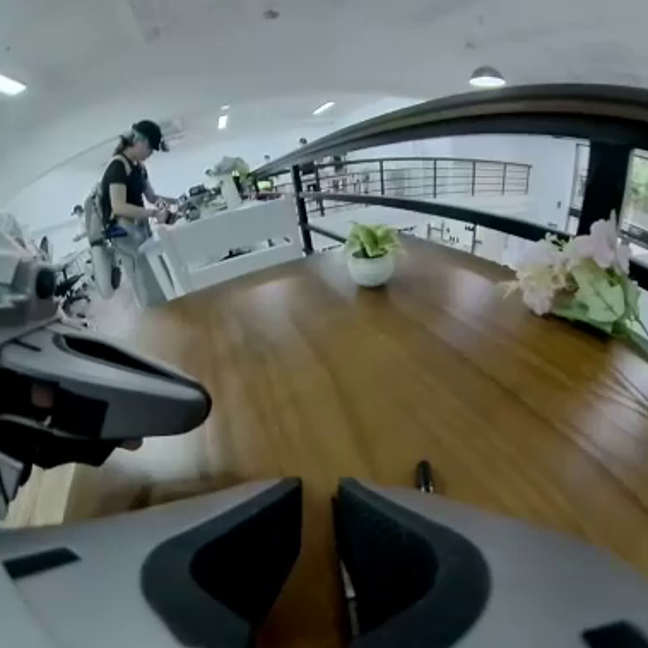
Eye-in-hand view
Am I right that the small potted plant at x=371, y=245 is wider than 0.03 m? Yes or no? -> yes
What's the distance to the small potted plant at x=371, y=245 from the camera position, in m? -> ~0.306 m
